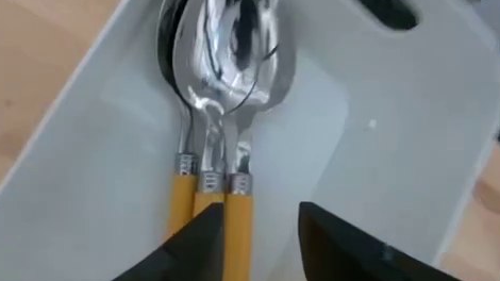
The side offset from the fingertips to the white bin at (406, 122) works out to 2.8 in right.
